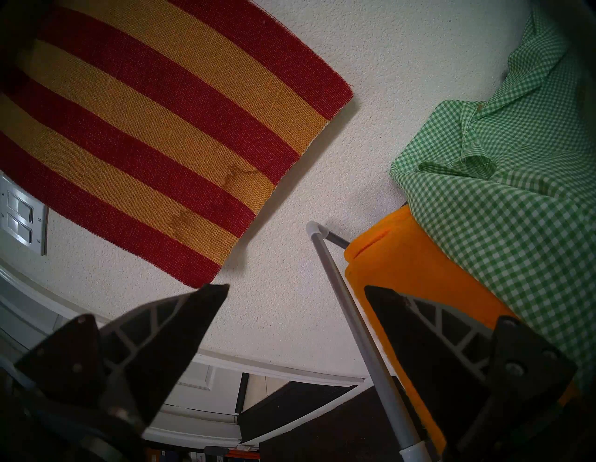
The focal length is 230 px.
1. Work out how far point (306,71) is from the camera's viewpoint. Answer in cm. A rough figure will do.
23 cm
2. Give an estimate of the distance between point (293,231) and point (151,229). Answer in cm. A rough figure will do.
20 cm
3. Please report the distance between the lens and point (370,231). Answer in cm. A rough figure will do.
24 cm
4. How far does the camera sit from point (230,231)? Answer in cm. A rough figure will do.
31 cm
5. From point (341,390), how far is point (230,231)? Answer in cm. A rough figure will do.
79 cm
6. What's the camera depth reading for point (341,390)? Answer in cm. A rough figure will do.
77 cm
